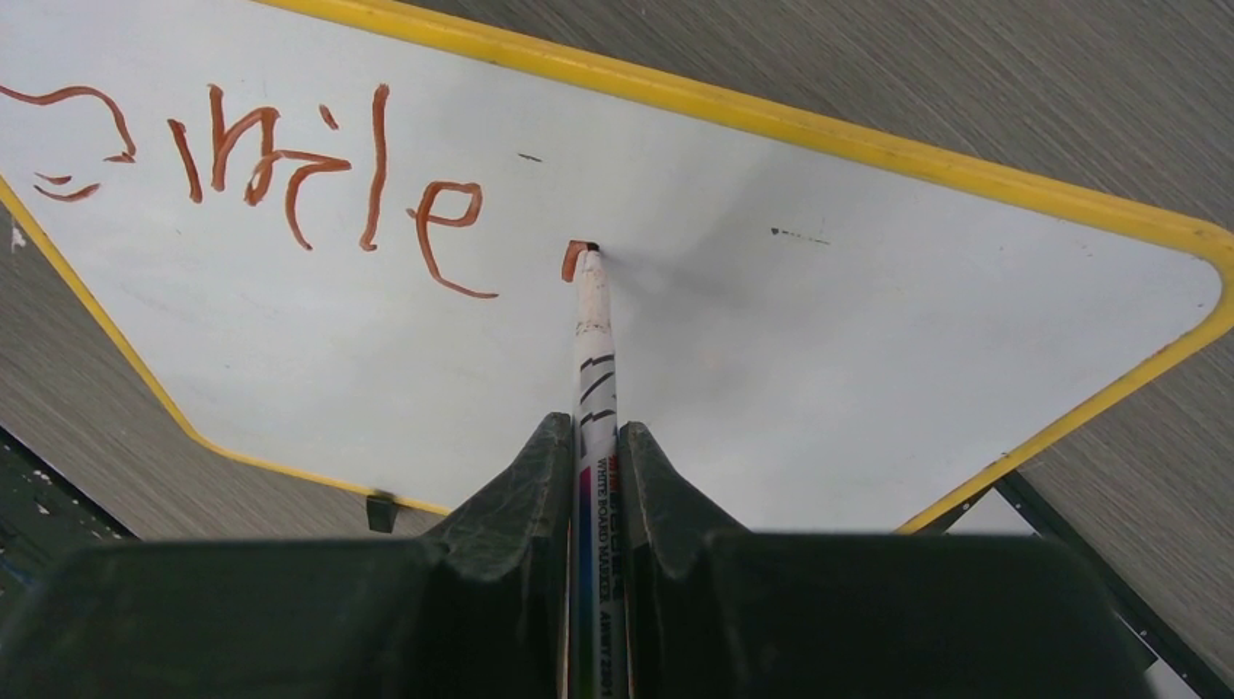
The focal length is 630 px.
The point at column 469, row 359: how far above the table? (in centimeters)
14 centimeters
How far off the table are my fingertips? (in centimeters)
22 centimeters
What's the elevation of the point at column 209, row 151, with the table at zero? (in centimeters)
19 centimeters
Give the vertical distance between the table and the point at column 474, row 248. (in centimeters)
18 centimeters
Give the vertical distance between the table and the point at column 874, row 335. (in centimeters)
19 centimeters
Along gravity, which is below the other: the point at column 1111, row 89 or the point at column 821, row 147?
the point at column 1111, row 89
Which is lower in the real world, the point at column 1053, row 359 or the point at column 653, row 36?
the point at column 653, row 36
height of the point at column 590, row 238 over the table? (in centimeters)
19 centimeters
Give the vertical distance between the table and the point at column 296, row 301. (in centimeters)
15 centimeters
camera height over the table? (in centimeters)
37 centimeters
